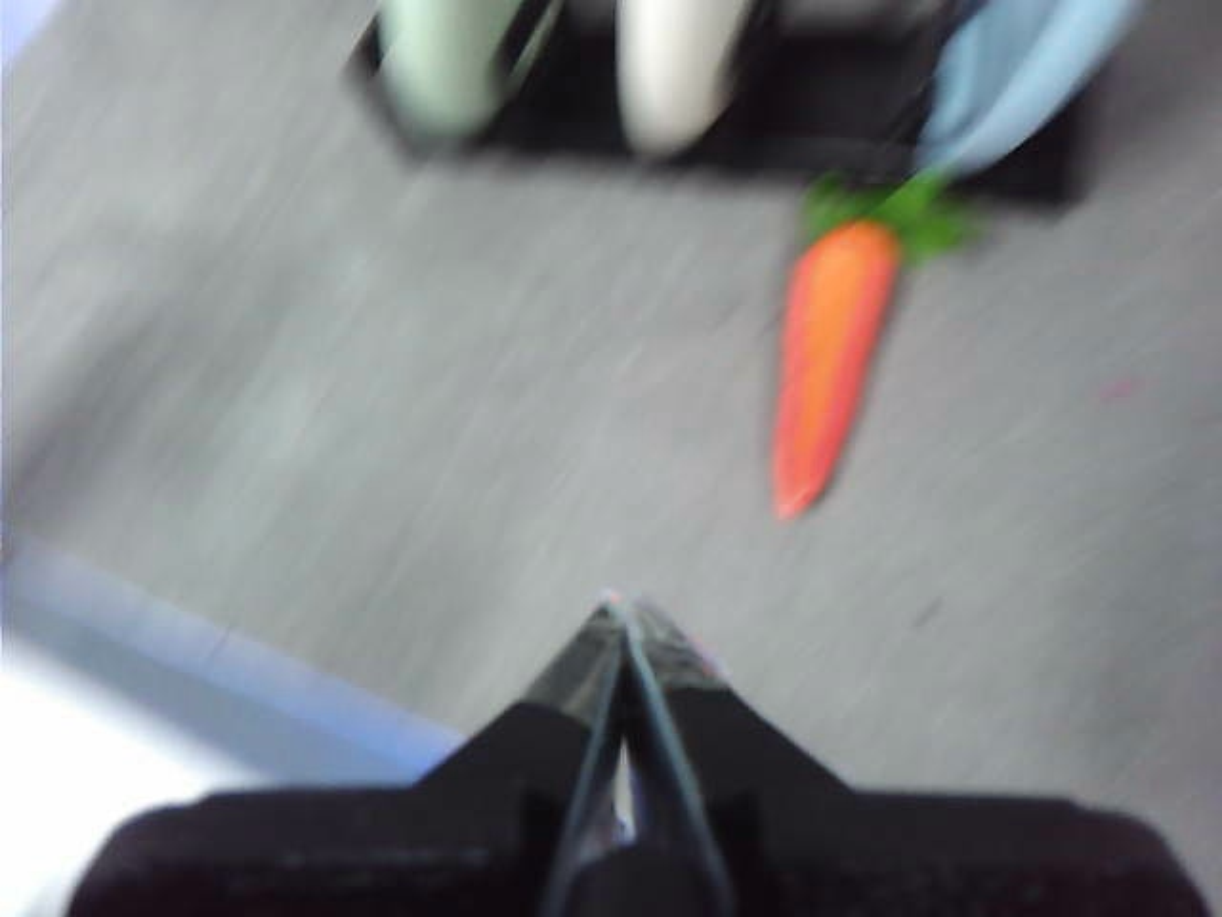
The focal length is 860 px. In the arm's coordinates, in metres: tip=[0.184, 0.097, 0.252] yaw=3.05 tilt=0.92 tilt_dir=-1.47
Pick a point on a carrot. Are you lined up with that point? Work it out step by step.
Carrot: pixel (842, 281)
Spot straight below the gripper: (769, 826)
Offset right in the picture: about 0.055 m
Offset up in the picture: about 0.224 m
Picture right, in the arm's axes = (cos(yaw), sin(yaw)) = (cos(3.05), sin(3.05)) = (-0.996, 0.091)
Picture up, in the arm's axes = (-sin(yaw), cos(yaw)) = (-0.091, -0.996)
Move = offset right * picture right + offset up * picture up = 0.055 * (-0.996, 0.091) + 0.224 * (-0.091, -0.996) = (-0.075, -0.218) m
New position = tip + move = (0.184, 0.097) + (-0.075, -0.218) = (0.109, -0.121) m
Length of the move = sqrt((-0.075)^2 + (-0.218)^2) = 0.231 m
Lined up (within 0.02 m)? 0.231 >= 0.02, so no
